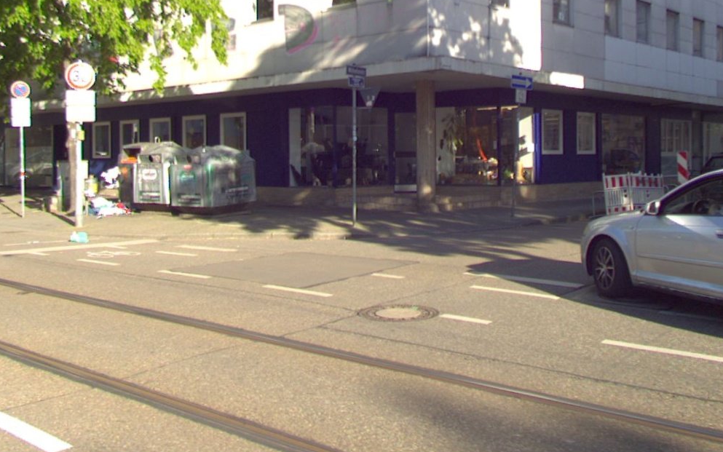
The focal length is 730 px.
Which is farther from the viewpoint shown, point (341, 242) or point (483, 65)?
point (483, 65)

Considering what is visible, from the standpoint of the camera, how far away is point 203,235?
14.5 meters

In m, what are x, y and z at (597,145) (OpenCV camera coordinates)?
(7.63, -2.54, 23.35)

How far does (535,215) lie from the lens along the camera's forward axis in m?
18.0

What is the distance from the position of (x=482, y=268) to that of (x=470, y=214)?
8.42 metres

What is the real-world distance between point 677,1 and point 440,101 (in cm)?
1312

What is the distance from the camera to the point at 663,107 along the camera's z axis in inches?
1009

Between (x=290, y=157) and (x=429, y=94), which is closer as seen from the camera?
(x=429, y=94)

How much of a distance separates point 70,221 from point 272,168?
5.62 meters

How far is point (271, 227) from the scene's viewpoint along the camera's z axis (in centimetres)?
1539

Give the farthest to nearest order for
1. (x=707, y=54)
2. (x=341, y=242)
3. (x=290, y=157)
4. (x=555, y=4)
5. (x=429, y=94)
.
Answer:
(x=707, y=54), (x=555, y=4), (x=290, y=157), (x=429, y=94), (x=341, y=242)

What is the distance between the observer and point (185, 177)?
16.9 m

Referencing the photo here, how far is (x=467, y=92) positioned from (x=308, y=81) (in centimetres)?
485

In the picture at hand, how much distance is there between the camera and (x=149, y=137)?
2451 cm

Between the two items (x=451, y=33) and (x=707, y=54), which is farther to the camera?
(x=707, y=54)

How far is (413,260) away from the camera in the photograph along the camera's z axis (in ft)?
34.7

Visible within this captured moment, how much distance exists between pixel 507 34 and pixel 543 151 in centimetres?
363

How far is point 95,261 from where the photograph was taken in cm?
1097

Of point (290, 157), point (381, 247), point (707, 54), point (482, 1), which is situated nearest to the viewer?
point (381, 247)

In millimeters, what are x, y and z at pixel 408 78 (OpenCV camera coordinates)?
(1085, -3322, 16579)

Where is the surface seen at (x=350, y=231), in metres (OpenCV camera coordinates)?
(-0.22, 0.09, 14.95)

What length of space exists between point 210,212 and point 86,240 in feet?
10.6

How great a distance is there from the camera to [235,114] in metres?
21.7
